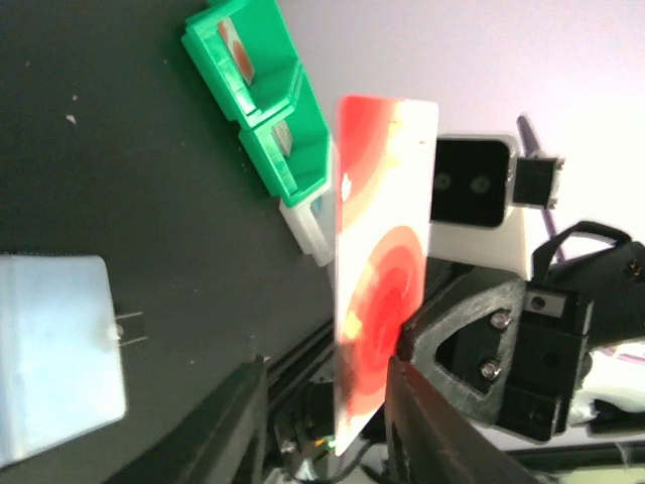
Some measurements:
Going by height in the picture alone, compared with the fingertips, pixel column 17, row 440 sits lower.
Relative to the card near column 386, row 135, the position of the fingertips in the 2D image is lower.
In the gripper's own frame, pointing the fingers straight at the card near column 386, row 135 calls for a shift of 1 in to the right and 2 in up.
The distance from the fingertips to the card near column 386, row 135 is 2 in.
